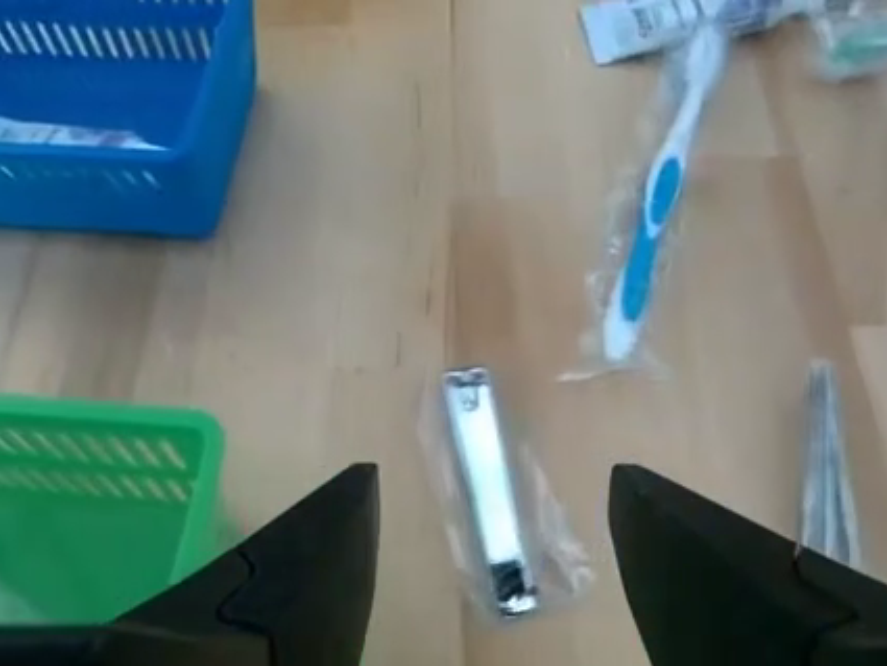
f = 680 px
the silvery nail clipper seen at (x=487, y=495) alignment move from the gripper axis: right by 0.5 centimetres, down by 4.8 centimetres
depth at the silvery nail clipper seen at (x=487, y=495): 20.6 centimetres
